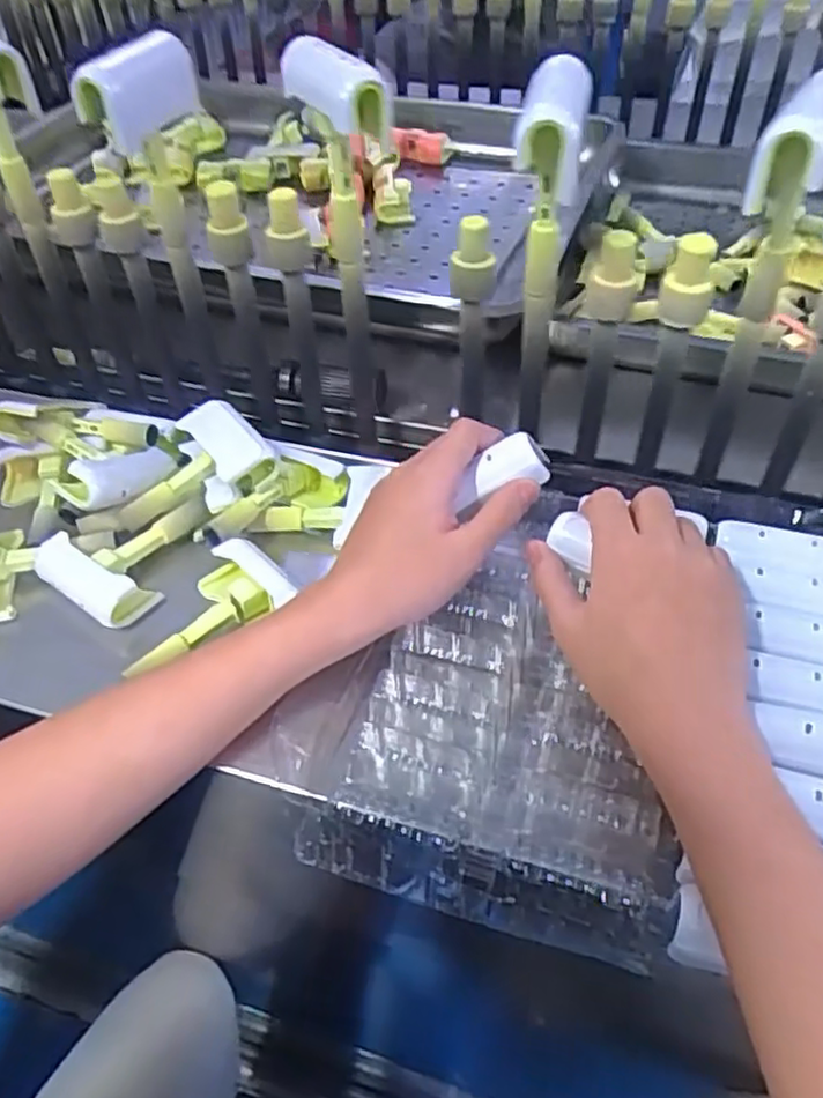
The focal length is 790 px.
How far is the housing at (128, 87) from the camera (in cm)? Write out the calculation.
Edges: (80, 122), (194, 65)
Physical size ≈ 6.6 cm
Size in pixels = √((194 - 80)² + (122 - 65)²) = 127 px
Depth = focal length · physical size / size in pixels = 790 · 6.6 / 127 = 41.1 cm
